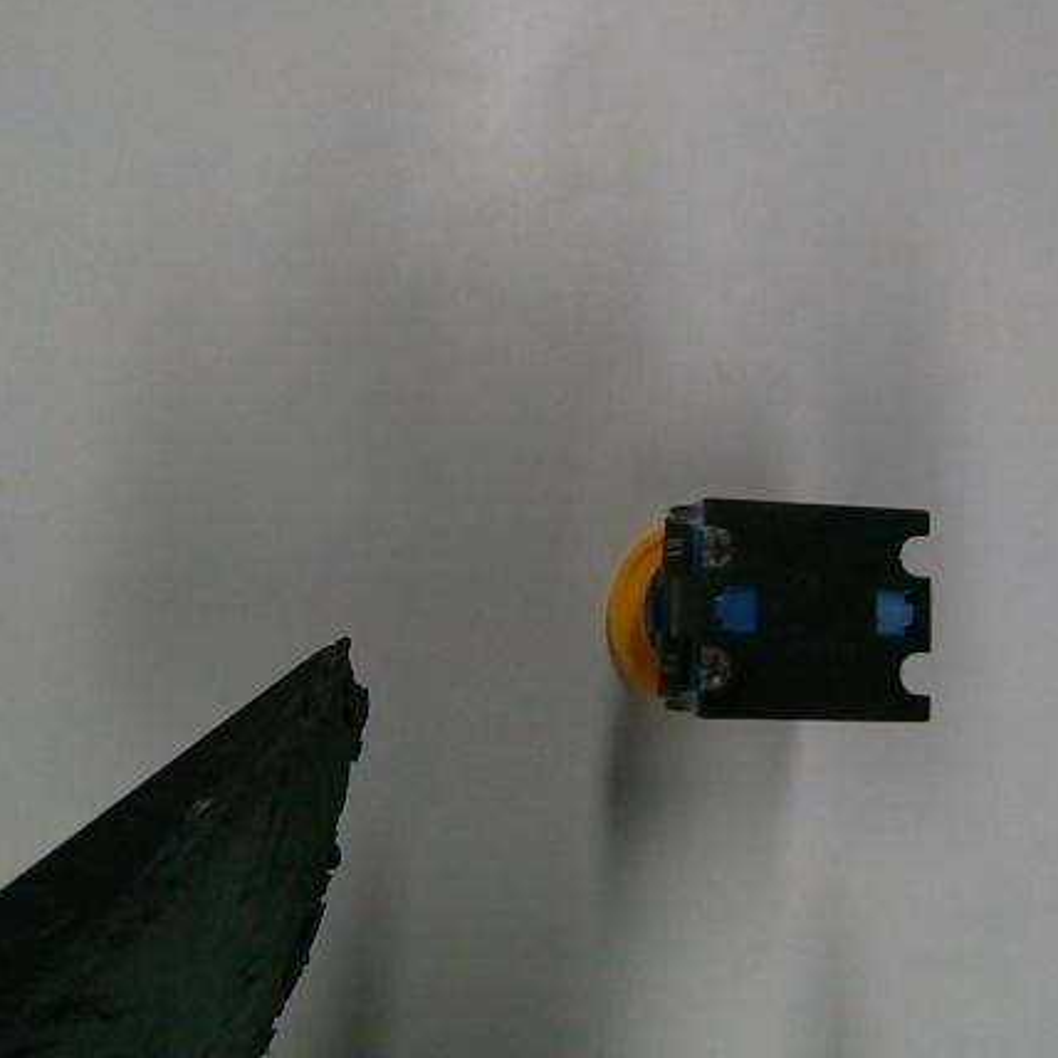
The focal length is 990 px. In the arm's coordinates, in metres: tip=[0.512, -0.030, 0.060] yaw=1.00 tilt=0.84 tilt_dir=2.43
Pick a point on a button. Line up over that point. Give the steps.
Button: pixel (804, 609)
Going straight down, the gripper lands at: (697, 708)
Offset right in the picture ≈ 0.014 m
Offset up in the picture ≈ 0.014 m
Picture right, in the arm's axes = (cos(yaw), sin(yaw)) = (cos(1.00), sin(1.00)) = (0.540, 0.841)
Picture up, in the arm's axes = (-sin(yaw), cos(yaw)) = (-0.841, 0.540)
Move = offset right × picture right + offset up × picture up = 0.014 × (0.540, 0.841) + 0.014 × (-0.841, 0.540) = (-0.004, 0.019) m
Target = tip + move = (0.512, -0.030) + (-0.004, 0.019) = (0.508, -0.011) m
Length of the move = √((-0.004)² + 0.019²) = 0.019 m
Lined up to begin with (within 0.02 m)? 0.019 < 0.02, so yes
